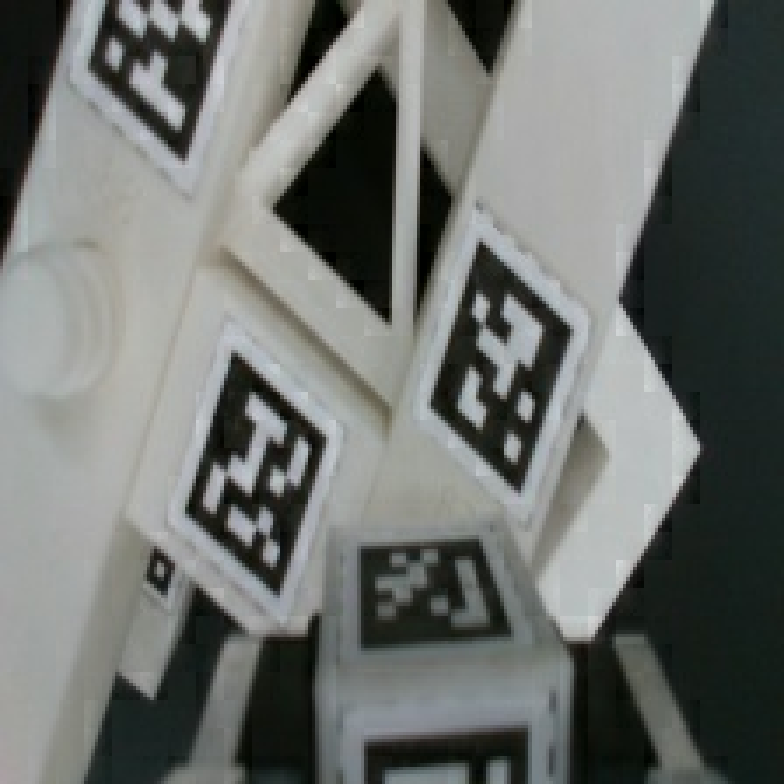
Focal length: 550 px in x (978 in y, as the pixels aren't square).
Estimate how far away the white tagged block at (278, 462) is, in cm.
10.2
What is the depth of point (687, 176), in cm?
19.0
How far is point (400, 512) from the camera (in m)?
0.11
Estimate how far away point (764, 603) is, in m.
0.20
